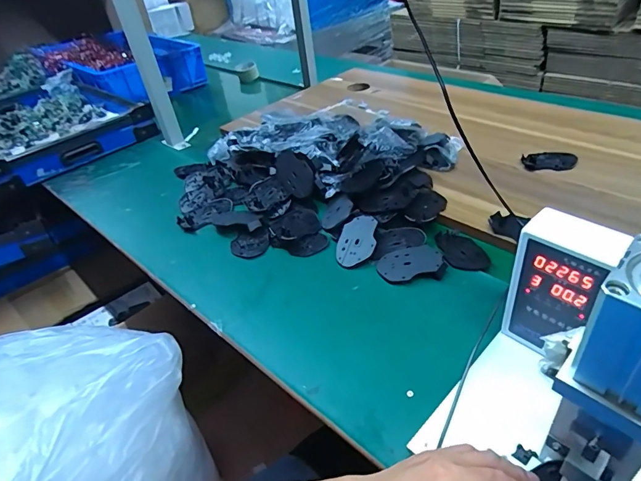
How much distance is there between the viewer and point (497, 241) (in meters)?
0.74

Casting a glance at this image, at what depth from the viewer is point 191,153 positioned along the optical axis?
1204 mm

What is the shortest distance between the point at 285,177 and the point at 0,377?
26.48 inches

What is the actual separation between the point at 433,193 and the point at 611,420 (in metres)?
0.65

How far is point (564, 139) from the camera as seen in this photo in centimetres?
98.3

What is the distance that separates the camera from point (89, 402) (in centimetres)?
75.9

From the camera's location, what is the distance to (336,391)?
1.861 feet

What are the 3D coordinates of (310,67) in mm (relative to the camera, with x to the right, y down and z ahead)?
(-33, -636, 1565)

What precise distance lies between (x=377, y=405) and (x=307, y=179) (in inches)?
19.68

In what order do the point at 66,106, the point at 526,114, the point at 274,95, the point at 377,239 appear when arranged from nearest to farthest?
the point at 377,239, the point at 526,114, the point at 66,106, the point at 274,95

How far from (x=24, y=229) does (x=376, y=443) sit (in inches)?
44.62

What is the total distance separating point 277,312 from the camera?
69.5 cm

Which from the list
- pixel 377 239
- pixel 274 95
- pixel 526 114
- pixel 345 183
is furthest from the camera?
pixel 274 95

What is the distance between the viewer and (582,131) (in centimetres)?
99.6

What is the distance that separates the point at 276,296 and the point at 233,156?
486mm

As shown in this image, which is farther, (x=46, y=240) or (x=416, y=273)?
(x=46, y=240)

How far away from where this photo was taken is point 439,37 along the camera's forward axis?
1.97 m

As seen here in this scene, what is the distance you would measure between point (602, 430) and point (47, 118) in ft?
5.61

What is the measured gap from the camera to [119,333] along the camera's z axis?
923mm

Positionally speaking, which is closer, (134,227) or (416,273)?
(416,273)

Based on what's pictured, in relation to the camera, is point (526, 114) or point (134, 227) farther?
point (526, 114)

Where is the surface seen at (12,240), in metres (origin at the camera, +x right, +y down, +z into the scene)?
(-0.792, -0.001, 1.172)

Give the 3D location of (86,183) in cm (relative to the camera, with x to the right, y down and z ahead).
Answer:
(-60.1, -14.8, 115.7)
